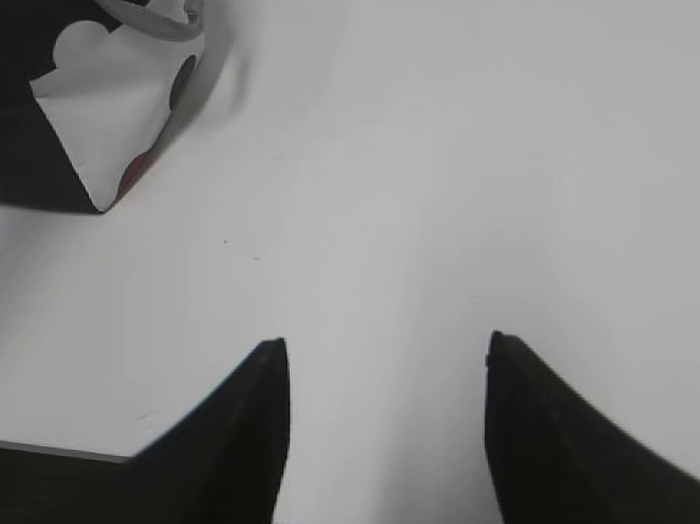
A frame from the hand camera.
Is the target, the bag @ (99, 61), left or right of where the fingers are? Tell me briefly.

Confirmed: left.

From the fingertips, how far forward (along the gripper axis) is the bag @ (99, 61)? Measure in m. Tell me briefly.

0.317 m.

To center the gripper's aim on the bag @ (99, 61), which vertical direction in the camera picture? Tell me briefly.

Move the hand up.

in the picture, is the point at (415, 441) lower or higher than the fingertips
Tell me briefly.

In the picture, the point at (415, 441) appears lower than the fingertips.

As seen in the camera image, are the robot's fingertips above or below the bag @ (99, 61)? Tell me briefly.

The robot's fingertips appear below the bag @ (99, 61) in the camera image.

